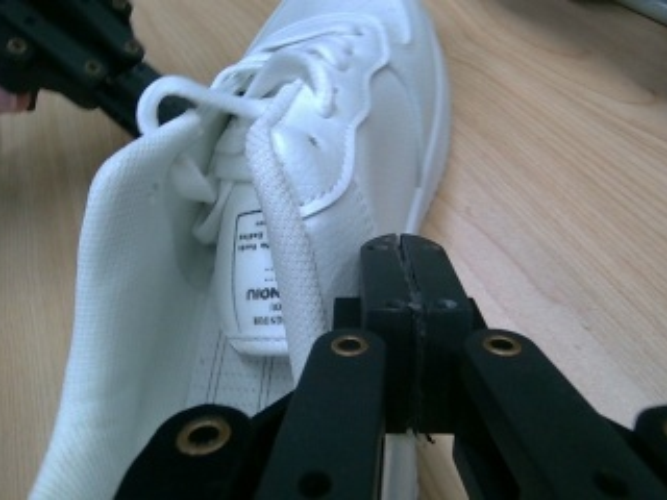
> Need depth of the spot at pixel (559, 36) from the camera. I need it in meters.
0.222 m
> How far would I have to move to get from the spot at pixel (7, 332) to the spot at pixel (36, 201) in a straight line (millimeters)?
88 mm
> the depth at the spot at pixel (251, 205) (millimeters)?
163 mm
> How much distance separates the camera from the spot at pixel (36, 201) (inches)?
11.3 in
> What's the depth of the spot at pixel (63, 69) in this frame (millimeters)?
170 mm
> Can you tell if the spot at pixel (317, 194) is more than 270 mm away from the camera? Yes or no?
No
